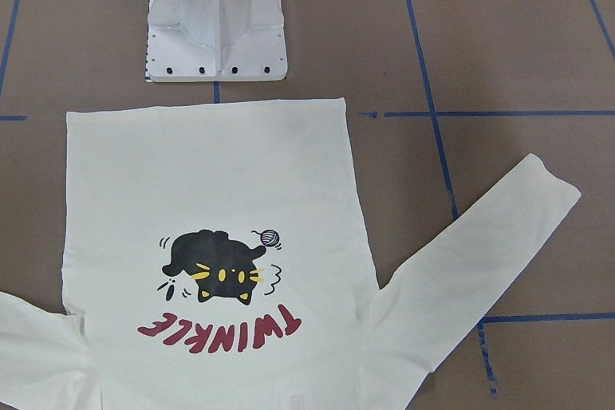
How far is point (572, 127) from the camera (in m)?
1.025
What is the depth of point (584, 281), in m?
0.897
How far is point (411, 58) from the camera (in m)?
1.075
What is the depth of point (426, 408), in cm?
79.8
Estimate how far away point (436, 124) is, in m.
1.015
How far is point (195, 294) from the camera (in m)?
0.851
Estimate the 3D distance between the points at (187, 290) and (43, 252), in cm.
23.9
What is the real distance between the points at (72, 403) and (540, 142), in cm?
91.4
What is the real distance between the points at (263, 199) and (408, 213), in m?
0.245
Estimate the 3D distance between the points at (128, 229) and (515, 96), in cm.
77.3
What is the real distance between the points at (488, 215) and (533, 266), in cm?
10.8
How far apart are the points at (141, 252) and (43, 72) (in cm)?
42.1
